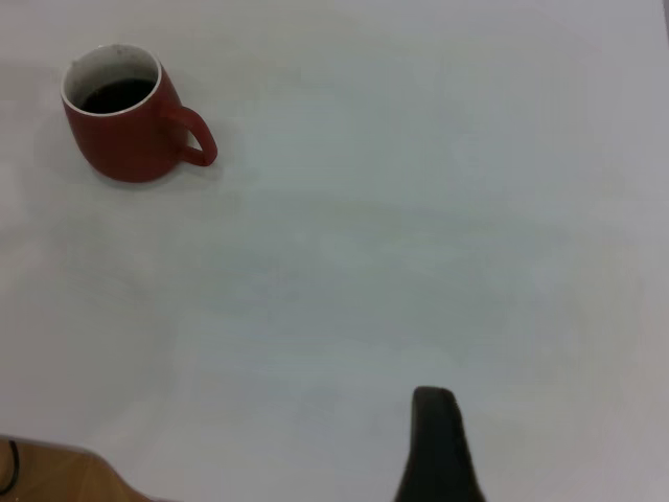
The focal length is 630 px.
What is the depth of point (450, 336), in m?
0.497
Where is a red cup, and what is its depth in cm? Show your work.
Pixel: (136, 143)
Edge pixels: (98, 47), (162, 174)
Span in the image = sqrt((162 - 98)^2 + (174 - 47)^2) = 142 px
Physical span: about 11.6 cm
Distance = focal length * physical span / span in the image = 630 * 11.6 / 142 = 51.5 cm
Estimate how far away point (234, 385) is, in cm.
47.6
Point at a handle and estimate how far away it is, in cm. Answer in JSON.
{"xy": [203, 157], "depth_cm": 55.3}
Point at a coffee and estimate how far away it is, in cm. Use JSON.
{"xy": [121, 94], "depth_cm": 55.2}
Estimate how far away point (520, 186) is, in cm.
56.7
